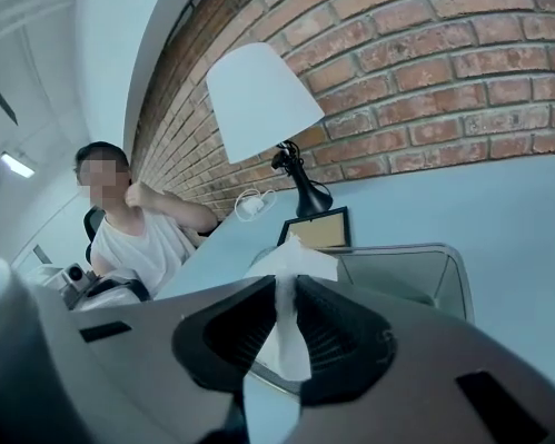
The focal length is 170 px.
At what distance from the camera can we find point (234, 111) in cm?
23.3

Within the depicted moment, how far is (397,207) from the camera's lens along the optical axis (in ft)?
0.92

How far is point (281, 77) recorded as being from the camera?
0.677ft

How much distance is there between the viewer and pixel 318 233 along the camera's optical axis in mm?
333

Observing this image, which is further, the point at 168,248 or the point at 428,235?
the point at 168,248

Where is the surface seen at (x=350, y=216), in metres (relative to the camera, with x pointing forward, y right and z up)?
(0.334, 0.153, 0.009)

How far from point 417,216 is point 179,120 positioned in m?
0.91

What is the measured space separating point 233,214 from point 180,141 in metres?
0.49

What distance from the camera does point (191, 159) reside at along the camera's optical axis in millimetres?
785

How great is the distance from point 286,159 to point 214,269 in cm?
33.5

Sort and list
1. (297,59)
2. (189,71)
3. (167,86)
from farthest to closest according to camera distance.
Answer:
(167,86) → (189,71) → (297,59)

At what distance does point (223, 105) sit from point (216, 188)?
65.3 cm

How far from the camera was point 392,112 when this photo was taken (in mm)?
256

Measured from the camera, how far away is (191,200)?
3.860 ft

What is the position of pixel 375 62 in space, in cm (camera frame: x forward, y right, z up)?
(20.4, 18.5, 29.7)

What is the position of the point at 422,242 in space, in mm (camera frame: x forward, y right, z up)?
(211, 221, -38)

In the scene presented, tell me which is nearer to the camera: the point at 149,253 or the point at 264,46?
the point at 264,46

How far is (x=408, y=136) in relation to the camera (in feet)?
0.89

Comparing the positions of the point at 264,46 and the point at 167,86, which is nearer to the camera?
the point at 264,46

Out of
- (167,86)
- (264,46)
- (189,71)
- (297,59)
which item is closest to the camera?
(264,46)

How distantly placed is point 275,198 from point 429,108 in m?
0.50

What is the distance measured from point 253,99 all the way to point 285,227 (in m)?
0.28

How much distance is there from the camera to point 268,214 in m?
0.52
